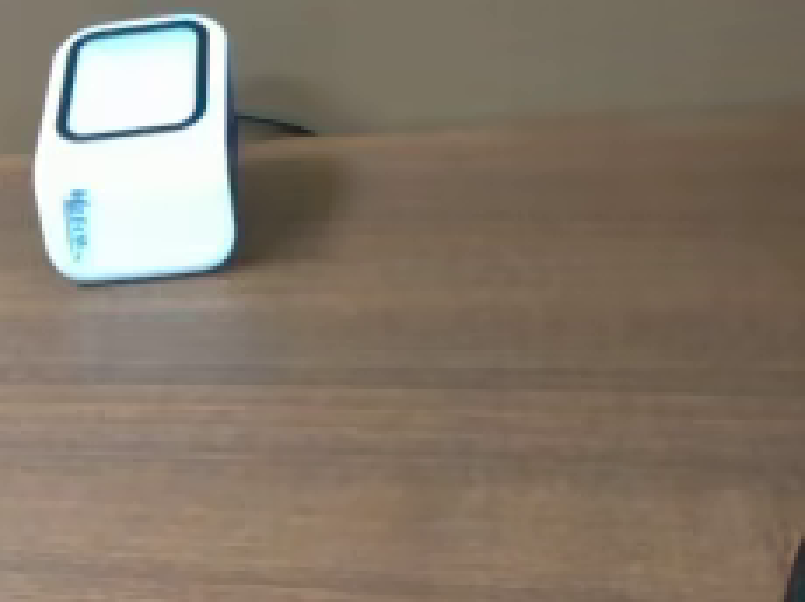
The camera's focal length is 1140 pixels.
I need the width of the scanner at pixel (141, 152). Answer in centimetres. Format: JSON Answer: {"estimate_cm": 9.2}
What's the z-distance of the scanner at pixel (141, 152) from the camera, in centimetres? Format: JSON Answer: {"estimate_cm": 50.8}
